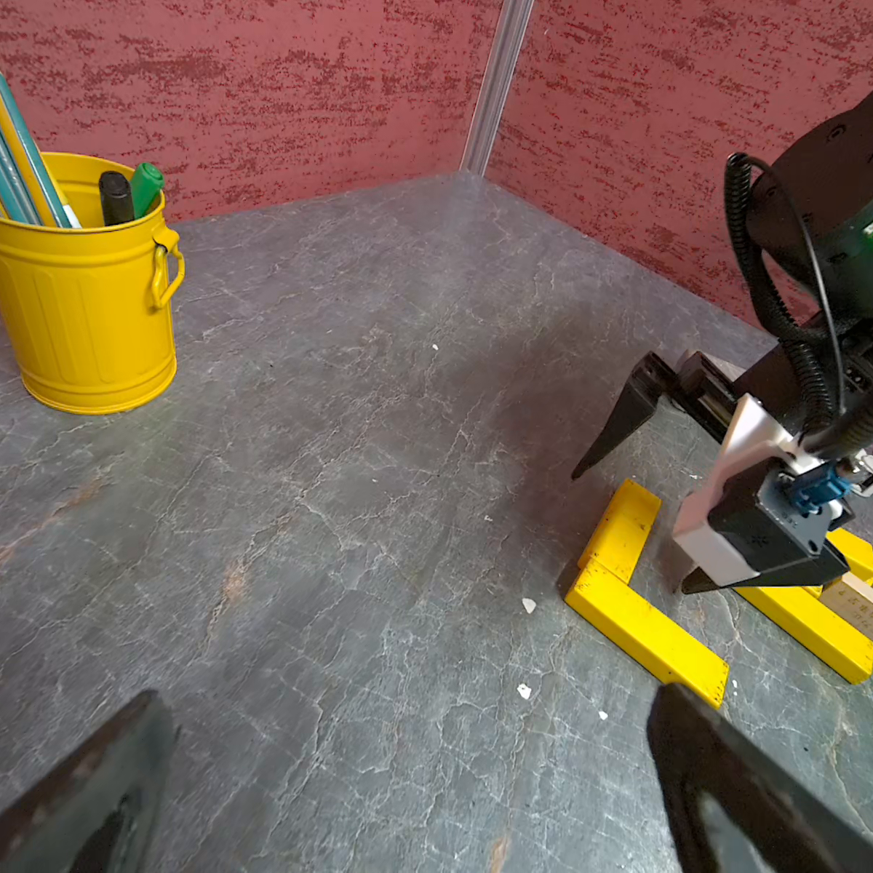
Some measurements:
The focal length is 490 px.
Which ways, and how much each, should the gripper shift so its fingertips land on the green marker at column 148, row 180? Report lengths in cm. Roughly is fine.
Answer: Left 15 centimetres, up 8 centimetres and forward 24 centimetres.
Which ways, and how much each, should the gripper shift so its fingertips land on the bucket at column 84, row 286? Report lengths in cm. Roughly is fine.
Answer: Left 17 centimetres, up 4 centimetres and forward 20 centimetres.
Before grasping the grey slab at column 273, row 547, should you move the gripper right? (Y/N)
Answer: N.
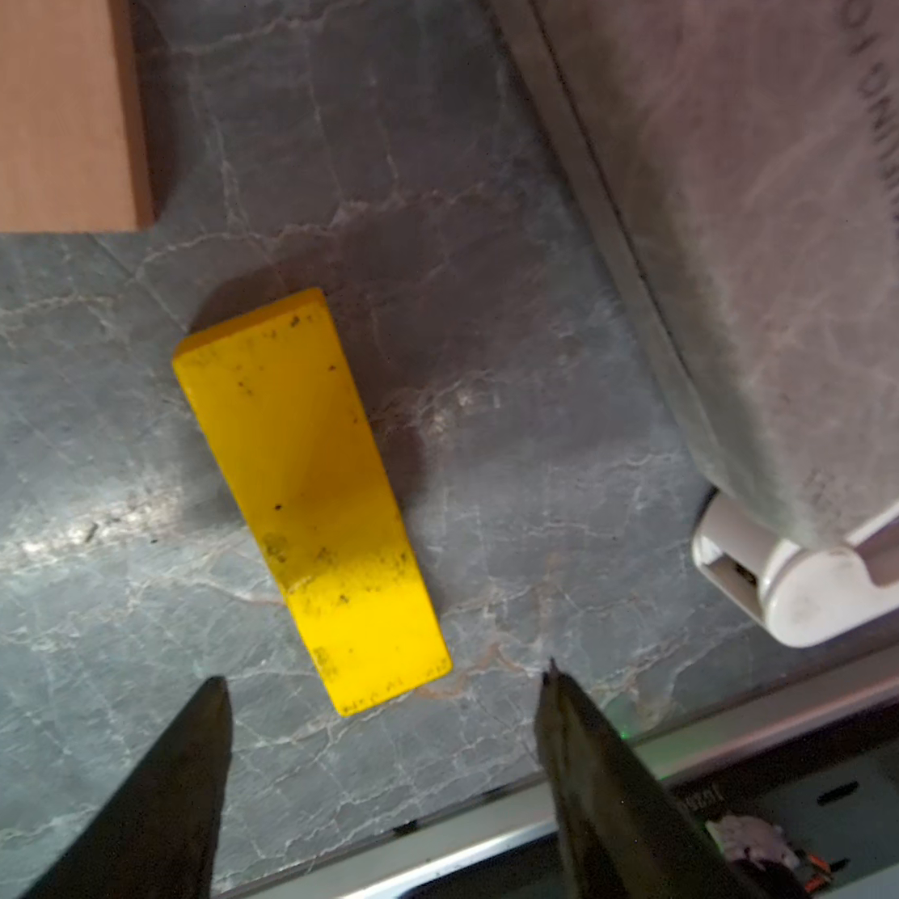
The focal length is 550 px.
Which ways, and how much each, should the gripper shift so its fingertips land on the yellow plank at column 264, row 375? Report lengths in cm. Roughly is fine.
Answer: Left 2 centimetres, up 5 centimetres and forward 3 centimetres.
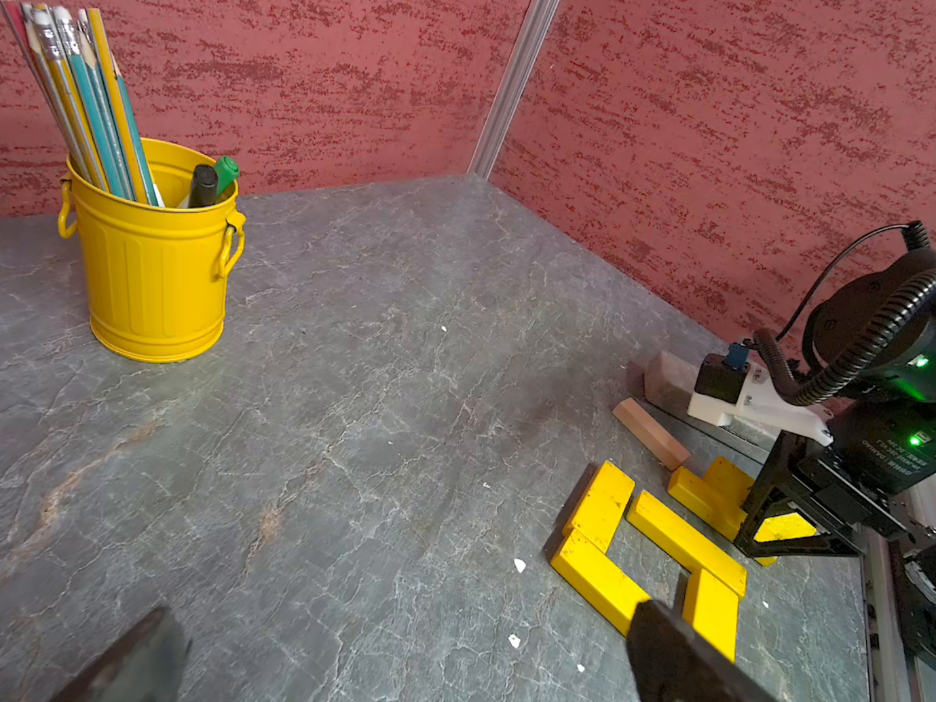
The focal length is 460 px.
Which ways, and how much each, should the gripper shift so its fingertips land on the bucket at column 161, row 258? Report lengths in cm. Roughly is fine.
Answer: Left 15 centimetres, up 2 centimetres and forward 22 centimetres.
